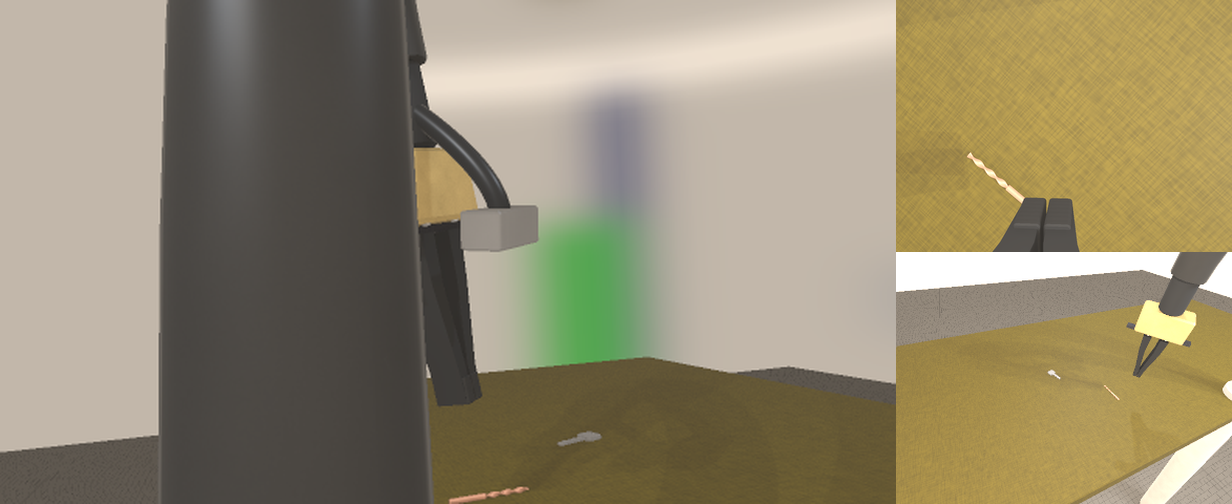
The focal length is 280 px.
[INFO] viewer distance to pixel (x=1100, y=24): 0.172 m
[INFO] pixel (x=1047, y=25) observed depth: 0.177 m
[INFO] distance camera to pixel (x=1156, y=210): 0.176 m
[INFO] foreground pick, pixel (x=1231, y=147) vs pixel (x=996, y=189): pixel (x=1231, y=147)
[INFO] est. distance pixel (x=1047, y=25) to pixel (x=954, y=235): 0.158 m
